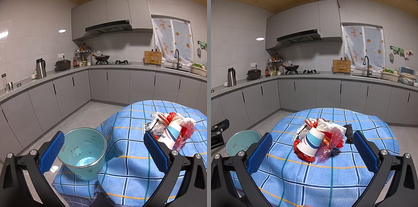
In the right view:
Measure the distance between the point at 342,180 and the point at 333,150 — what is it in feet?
0.42

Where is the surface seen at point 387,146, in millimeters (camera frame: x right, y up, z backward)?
(322, -186, -316)

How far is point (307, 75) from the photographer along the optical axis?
5.317 feet

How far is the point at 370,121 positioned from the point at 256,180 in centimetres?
61.9

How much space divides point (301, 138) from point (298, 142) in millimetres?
24

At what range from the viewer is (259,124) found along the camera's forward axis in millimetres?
1573

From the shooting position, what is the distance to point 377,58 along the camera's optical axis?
163.9cm

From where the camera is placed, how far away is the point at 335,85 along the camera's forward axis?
1.54m

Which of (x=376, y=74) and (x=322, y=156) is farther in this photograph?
(x=376, y=74)

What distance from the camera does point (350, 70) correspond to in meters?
1.79

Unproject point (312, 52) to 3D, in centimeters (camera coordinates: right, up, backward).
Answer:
(-3.7, 114.4, -202.7)

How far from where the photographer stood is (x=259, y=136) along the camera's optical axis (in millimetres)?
454

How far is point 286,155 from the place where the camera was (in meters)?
0.32

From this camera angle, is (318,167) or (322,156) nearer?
(318,167)

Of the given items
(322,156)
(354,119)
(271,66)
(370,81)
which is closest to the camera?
(322,156)

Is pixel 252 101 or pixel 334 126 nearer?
pixel 334 126

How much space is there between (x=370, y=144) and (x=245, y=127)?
170.0 cm

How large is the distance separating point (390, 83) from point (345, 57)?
103.4 cm

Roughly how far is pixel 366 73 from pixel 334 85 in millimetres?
864

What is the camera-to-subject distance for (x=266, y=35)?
6.105ft

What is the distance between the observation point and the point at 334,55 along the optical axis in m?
1.89

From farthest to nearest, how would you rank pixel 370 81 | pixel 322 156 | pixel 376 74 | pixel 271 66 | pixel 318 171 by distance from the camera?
pixel 271 66
pixel 376 74
pixel 370 81
pixel 322 156
pixel 318 171

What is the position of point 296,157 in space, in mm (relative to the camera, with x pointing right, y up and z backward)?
(-63, -193, -311)
